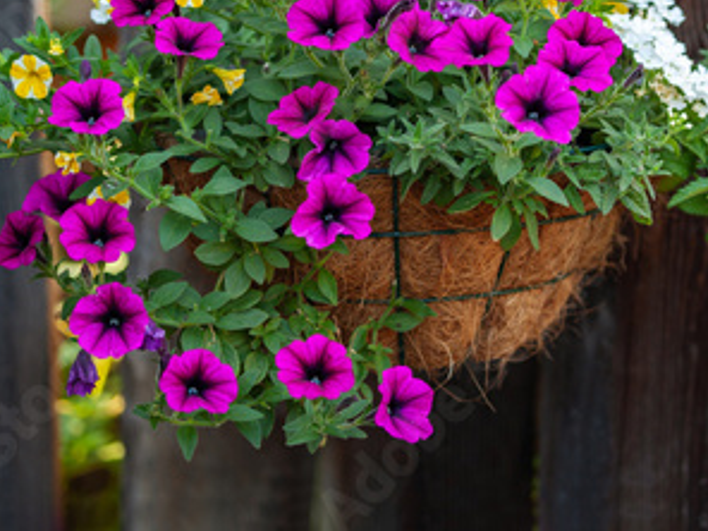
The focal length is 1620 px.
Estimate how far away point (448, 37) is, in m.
1.086
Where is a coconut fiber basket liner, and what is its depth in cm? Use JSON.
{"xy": [458, 276], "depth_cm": 116.9}
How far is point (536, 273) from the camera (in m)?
1.202
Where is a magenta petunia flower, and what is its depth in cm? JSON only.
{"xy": [539, 104], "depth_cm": 106.7}
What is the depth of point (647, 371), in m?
1.497
